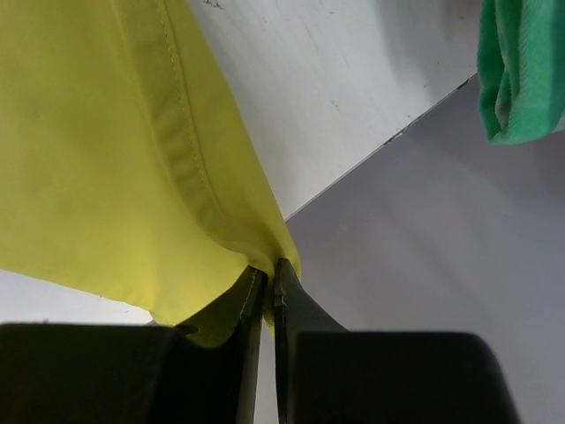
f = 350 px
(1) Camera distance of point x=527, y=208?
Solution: 0.180 m
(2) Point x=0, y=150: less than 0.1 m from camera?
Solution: No
